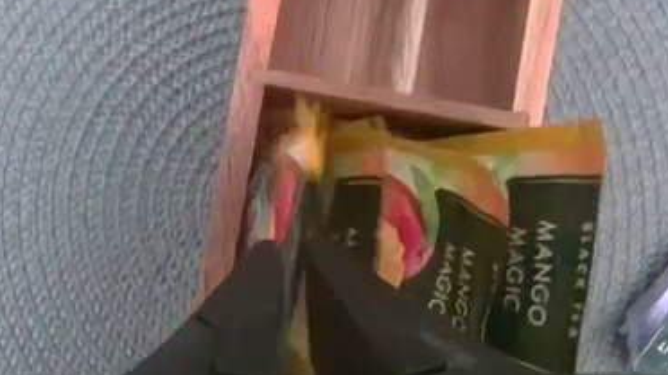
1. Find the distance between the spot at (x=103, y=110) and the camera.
183 mm
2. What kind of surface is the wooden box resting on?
It rests on a grey woven surface with a pattern of curved rings, like a round placemat.
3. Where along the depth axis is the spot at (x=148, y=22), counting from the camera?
185 mm
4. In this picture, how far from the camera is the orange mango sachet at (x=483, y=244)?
142 mm
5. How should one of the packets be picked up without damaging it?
Pinch its top edge gently and lift.
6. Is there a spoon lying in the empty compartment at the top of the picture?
No, there is no spoon in that compartment.
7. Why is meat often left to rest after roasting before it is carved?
So it keeps more of its juices.
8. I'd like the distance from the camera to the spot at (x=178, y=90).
187 mm
